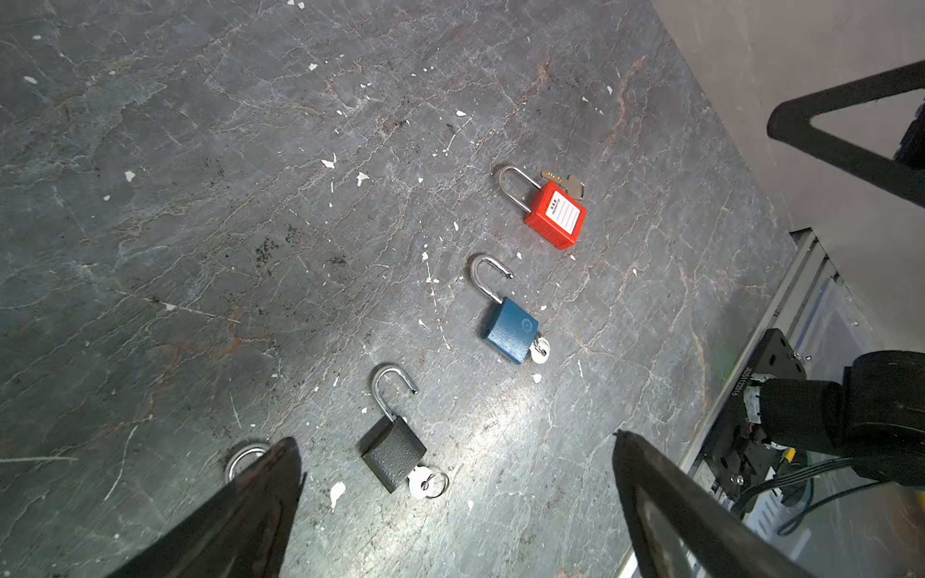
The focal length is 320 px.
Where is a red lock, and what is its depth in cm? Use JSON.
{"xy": [557, 213], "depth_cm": 28.4}
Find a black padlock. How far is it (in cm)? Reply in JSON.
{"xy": [396, 450], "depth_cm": 20.4}
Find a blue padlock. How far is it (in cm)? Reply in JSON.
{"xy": [512, 332], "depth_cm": 25.0}
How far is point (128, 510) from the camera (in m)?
0.164
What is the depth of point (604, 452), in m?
0.275
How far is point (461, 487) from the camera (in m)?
0.226
